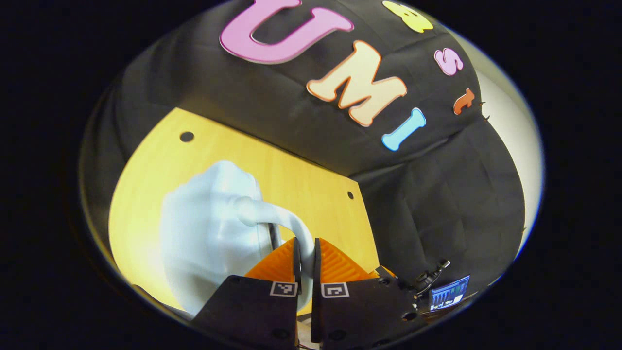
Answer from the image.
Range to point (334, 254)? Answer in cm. 10.9 cm
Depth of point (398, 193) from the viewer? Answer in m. 0.691 m
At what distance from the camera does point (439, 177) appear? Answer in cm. 57.2 cm
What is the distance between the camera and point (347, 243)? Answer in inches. 23.5 in
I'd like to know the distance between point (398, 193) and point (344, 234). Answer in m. 0.358 m
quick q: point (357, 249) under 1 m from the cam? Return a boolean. true
